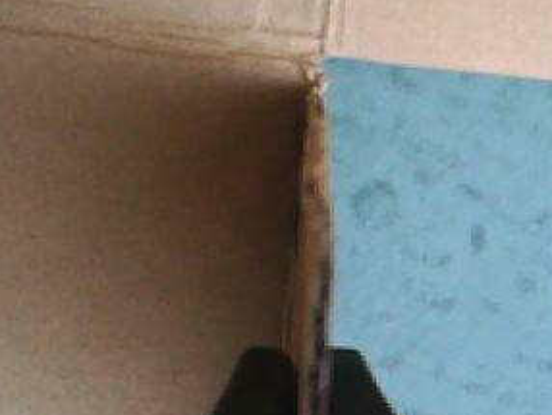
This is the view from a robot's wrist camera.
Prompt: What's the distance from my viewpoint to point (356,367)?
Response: It's 11 centimetres away.

